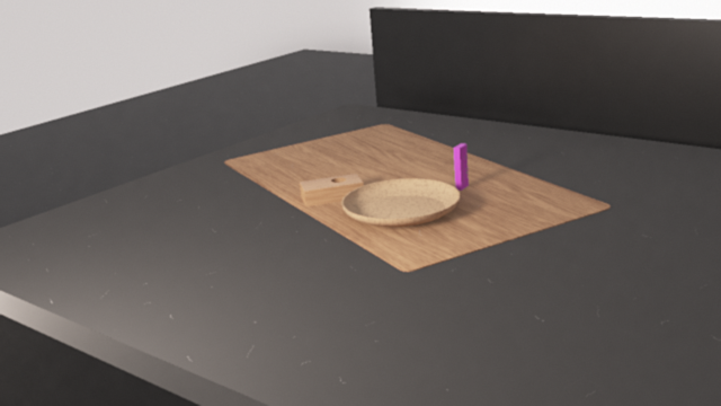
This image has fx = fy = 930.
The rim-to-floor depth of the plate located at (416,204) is 0.017 m.
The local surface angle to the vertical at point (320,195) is 1°.
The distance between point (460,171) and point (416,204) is 0.081 m.
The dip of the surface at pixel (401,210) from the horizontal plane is 0°.
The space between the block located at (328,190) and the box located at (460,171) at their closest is 0.122 m.
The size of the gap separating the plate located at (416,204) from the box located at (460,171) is 0.026 m.
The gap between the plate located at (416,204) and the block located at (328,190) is 0.006 m.
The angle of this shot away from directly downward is 70°.
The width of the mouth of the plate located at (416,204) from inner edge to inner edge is 0.146 m.
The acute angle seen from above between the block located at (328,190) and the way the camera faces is 79°.
